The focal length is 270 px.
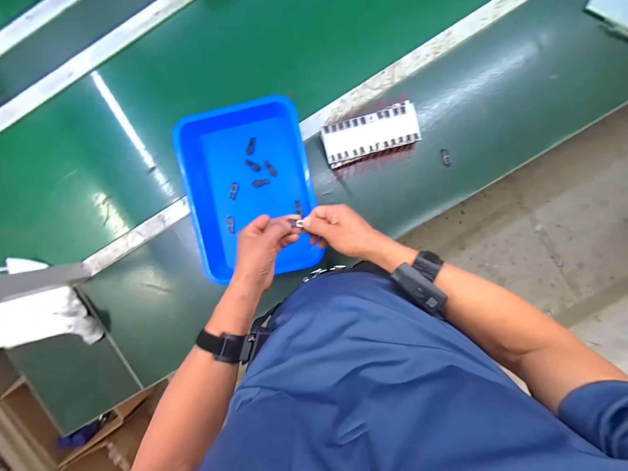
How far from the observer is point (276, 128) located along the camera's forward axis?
0.576 metres

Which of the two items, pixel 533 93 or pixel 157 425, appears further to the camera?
pixel 533 93

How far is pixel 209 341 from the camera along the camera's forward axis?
1.159 ft

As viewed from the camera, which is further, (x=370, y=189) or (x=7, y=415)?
(x=7, y=415)

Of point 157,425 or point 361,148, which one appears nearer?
point 157,425

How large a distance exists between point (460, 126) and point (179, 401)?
0.701 meters

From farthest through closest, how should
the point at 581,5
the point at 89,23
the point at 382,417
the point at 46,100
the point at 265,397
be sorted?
1. the point at 89,23
2. the point at 46,100
3. the point at 581,5
4. the point at 265,397
5. the point at 382,417

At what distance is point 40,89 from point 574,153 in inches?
74.60

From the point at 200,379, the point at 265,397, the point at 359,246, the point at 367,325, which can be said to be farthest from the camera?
the point at 359,246

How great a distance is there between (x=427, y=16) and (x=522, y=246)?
1.129m

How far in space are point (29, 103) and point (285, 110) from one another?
635 millimetres

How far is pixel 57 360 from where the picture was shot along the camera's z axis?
0.658 m

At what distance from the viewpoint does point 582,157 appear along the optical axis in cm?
119.4

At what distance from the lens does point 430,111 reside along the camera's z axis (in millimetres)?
583

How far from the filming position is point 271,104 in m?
0.561

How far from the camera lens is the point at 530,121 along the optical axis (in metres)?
0.574

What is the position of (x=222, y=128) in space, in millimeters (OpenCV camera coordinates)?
(-203, -237, 586)

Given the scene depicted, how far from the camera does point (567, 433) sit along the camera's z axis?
0.535 feet

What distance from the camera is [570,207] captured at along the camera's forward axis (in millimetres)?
1272

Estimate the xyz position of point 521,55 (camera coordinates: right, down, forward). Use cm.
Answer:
(45.0, -38.9, 57.5)

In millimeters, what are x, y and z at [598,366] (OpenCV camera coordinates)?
(272, 125, 253)

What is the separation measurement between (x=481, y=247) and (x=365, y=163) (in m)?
1.032

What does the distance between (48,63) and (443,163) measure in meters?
1.021
